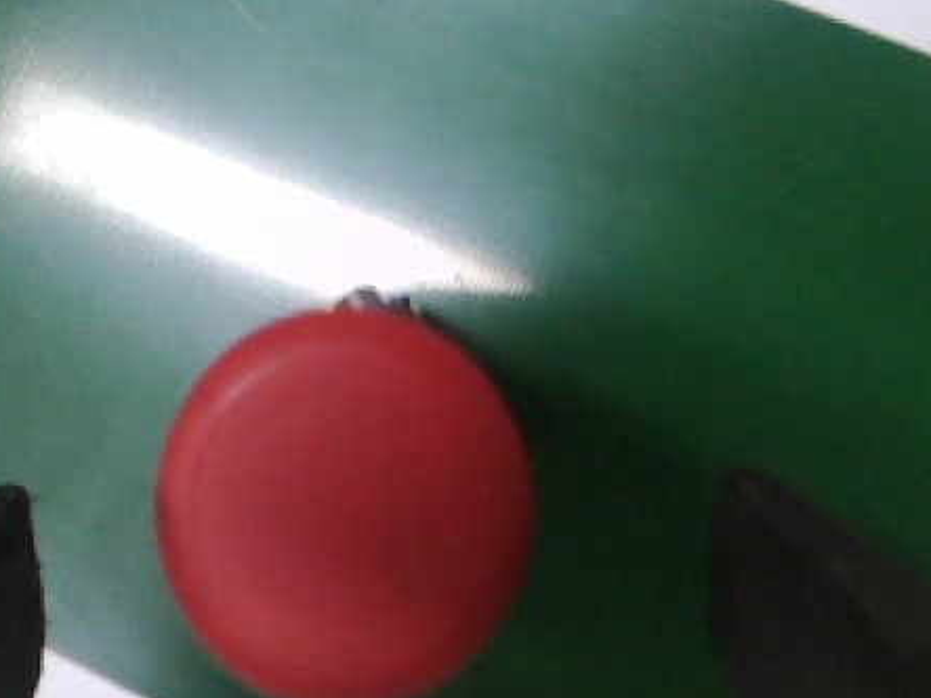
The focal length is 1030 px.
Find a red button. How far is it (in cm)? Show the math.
Location: (345, 499)
Edge pixels: (160, 542), (529, 480)
Size in the image = √((529 - 160)² + (542 - 480)²) = 374 px
True size ≈ 4.3 cm
Distance = focal length × true size / size in the image = 1030 × 4.3 / 374 = 11.8 cm
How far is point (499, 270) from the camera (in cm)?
17.8
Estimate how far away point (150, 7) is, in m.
0.19
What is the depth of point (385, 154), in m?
0.18
